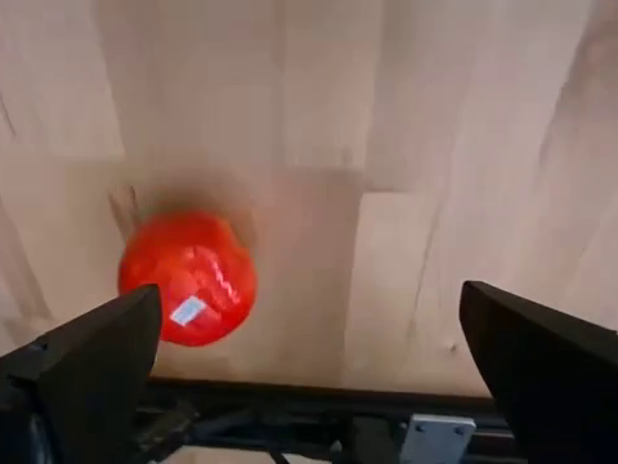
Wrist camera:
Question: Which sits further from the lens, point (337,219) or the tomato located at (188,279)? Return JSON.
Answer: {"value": "point (337,219)"}

